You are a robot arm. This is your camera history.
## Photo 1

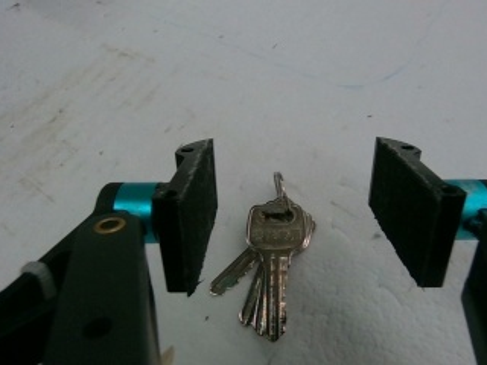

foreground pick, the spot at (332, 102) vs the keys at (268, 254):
The keys at (268, 254).
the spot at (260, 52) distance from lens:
202 mm.
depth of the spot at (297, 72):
188 mm.
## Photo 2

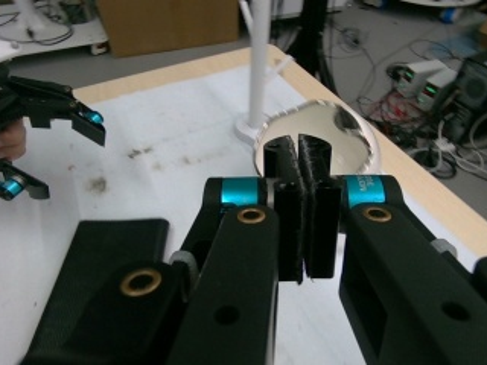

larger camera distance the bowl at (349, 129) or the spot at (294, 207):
The bowl at (349, 129).
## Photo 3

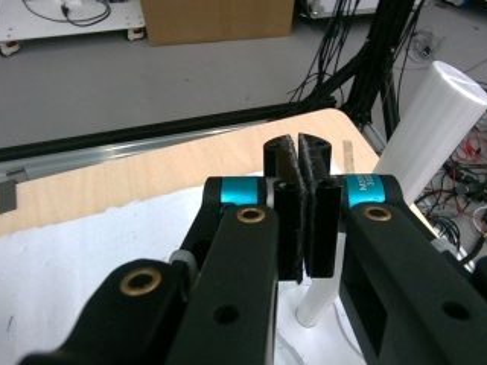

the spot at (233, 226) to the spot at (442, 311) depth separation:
25 mm.
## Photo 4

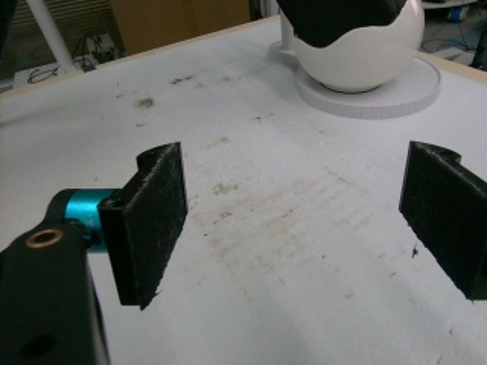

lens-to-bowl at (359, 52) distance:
300 mm.
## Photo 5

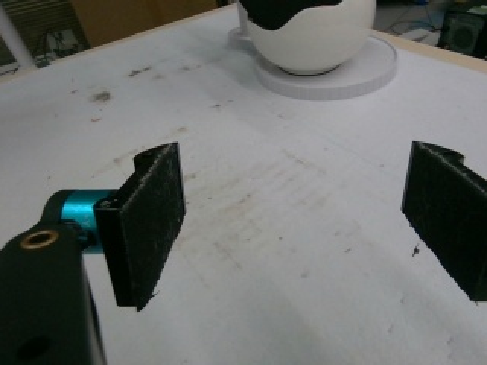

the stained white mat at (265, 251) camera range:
214 mm.
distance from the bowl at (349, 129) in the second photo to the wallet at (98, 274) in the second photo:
279 mm.
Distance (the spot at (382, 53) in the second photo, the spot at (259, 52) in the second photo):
1904 mm.
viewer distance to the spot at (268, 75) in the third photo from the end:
1541 mm.
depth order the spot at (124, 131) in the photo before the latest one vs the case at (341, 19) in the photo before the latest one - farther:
The spot at (124, 131) in the photo before the latest one.
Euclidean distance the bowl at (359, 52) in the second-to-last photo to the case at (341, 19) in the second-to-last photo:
34 mm.
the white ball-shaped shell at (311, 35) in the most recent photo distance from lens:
304 mm.
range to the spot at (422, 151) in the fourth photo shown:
96 mm.
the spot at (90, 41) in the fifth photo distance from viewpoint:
1747 mm.
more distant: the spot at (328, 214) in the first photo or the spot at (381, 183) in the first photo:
The spot at (328, 214) in the first photo.
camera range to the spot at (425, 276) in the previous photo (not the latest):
196 mm.
